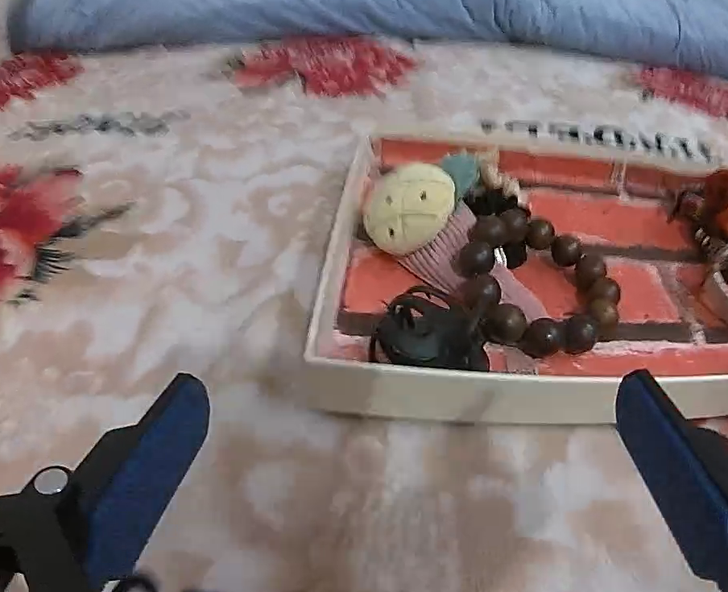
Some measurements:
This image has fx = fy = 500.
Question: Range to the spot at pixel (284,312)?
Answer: 257mm

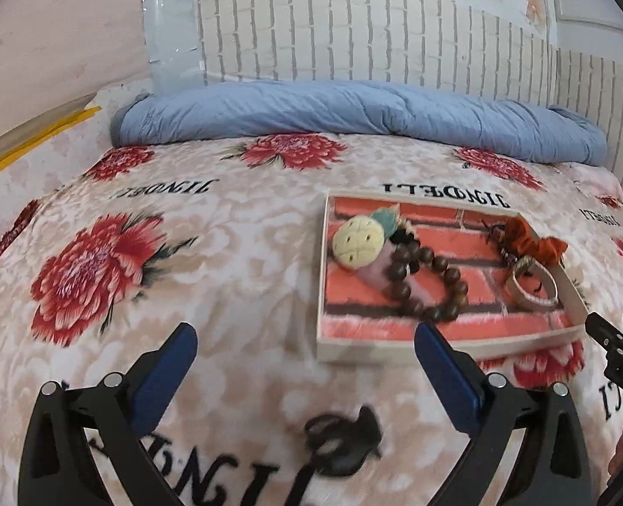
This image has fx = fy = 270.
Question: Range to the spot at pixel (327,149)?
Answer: 614mm

